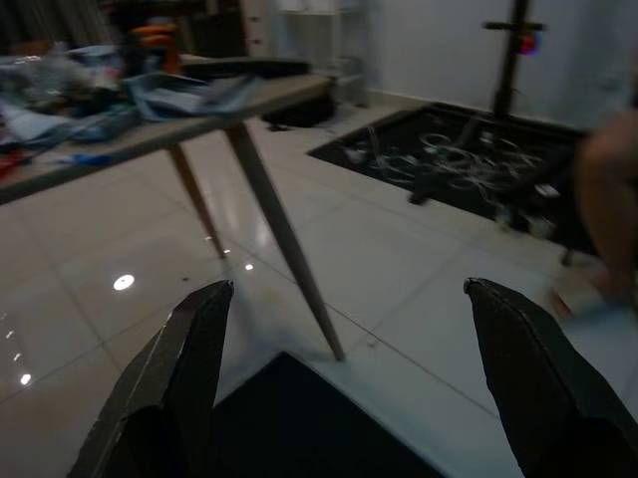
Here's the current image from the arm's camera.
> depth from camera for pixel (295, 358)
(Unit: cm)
About 107.6 centimeters.
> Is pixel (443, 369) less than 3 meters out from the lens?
Yes.
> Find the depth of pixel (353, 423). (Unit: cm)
The depth is 91.5 centimeters.
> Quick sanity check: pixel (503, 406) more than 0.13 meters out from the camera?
No.
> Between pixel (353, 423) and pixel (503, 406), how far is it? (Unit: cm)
91.5 centimeters or so.
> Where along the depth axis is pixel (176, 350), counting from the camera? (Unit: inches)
The camera is 3.1 inches from pixel (176, 350).
